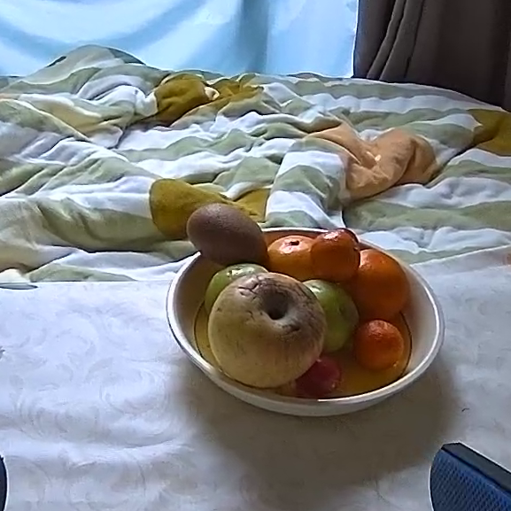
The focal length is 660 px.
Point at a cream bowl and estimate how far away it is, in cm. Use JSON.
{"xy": [426, 343], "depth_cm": 45.3}
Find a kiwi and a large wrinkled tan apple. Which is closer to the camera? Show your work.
Kiwi: pixel (226, 232), depth ≈ 48.0 cm
Large wrinkled tan apple: pixel (267, 329), depth ≈ 38.4 cm
Depths: 38.4 < 48.0
Closer: large wrinkled tan apple
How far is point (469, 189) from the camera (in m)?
1.043
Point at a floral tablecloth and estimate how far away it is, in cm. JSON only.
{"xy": [129, 480], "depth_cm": 38.8}
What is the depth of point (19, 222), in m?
0.888
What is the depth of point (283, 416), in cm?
43.0
